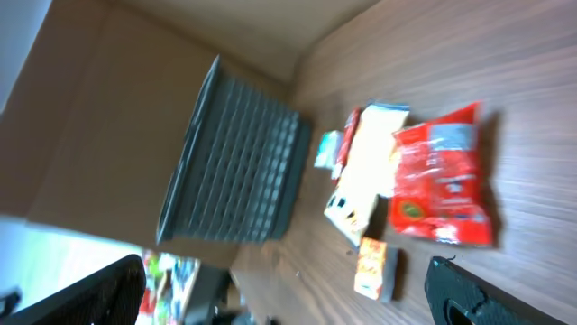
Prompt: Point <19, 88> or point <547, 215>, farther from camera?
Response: Point <19, 88>

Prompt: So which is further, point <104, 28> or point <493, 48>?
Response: Point <104, 28>

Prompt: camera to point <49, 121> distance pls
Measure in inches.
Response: 30.4 in

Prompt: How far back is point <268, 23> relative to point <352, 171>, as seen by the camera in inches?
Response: 15.8 in

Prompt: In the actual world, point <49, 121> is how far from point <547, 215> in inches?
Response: 40.1 in

